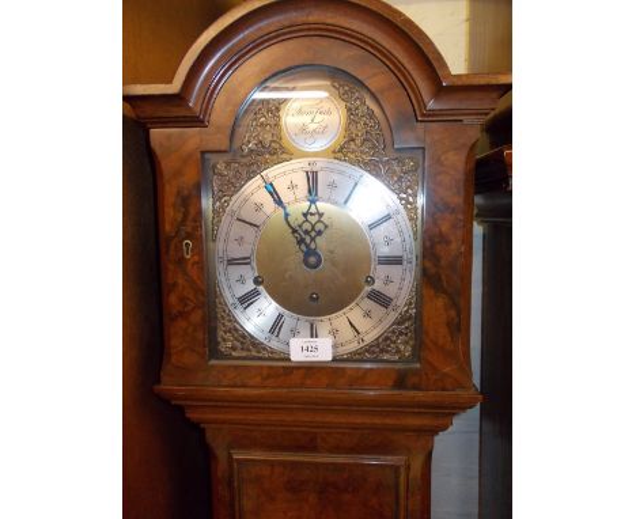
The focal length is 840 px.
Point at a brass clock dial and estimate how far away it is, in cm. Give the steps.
Position in the image: (315, 254)
Edge pixels: (216, 241), (413, 266)
Apparent size = √((413 - 216)² + (266 - 241)²) = 199 px
Physical size ≈ 22.4 cm
Depth = focal length · physical size / apparent size = 840 · 22.4 / 199 = 94.6 cm
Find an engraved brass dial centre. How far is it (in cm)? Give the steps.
Position in the image: (311, 279)
Edge pixels: (257, 269), (370, 257)
Apparent size = √((370 - 257)² + (269 - 257)²) = 114 px
Physical size ≈ 12.8 cm
Depth = focal length · physical size / apparent size = 840 · 12.8 / 114 = 94.3 cm
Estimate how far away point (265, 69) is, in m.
0.936
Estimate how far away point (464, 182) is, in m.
0.930
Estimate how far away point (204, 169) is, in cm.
96.1
